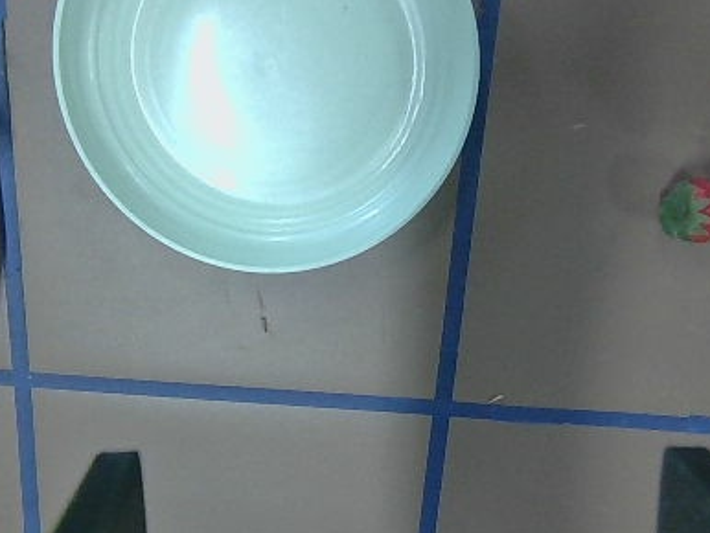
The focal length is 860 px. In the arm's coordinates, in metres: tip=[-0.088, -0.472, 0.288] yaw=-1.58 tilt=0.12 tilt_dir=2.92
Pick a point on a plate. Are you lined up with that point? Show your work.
Plate: pixel (269, 41)
Going straight down, the gripper lands at: (388, 155)
Error right in the picture ≈ -0.057 m
Error up in the picture ≈ 0.054 m
Picture right, in the arm's axes = (cos(yaw), sin(yaw)) = (cos(-1.58), sin(-1.58)) = (-0.009, -1.000)
Picture up, in the arm's axes = (-sin(yaw), cos(yaw)) = (1.000, -0.009)
Move = error right × picture right + error up × picture up = -0.057 × (-0.009, -1.000) + 0.054 × (1.000, -0.009) = (0.055, 0.057) m
Goal = tip + move = (-0.088, -0.472) + (0.055, 0.057) = (-0.033, -0.415) m
Length of the move = √(0.055² + 0.057²) = 0.079 m
Lined up (within 0.02 m)? 0.079 ≥ 0.02, so no
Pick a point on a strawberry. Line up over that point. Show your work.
Strawberry: pixel (694, 206)
Going straight down, the gripper lands at: (388, 155)
Error right in the picture ≈ 0.145 m
Error up in the picture ≈ -0.024 m
Picture right, in the arm's axes = (cos(yaw), sin(yaw)) = (cos(-1.58), sin(-1.58)) = (-0.009, -1.000)
Picture up, in the arm's axes = (-sin(yaw), cos(yaw)) = (1.000, -0.009)
Move = error right × picture right + error up × picture up = 0.145 × (-0.009, -1.000) + (-0.024) × (1.000, -0.009) = (-0.025, -0.145) m
Goal = tip + move = (-0.088, -0.472) + (-0.025, -0.145) = (-0.113, -0.617) m
Length of the move = √((-0.025)² + (-0.145)²) = 0.147 m
Lined up already (within 0.02 m)? 0.147 ≥ 0.02, so no
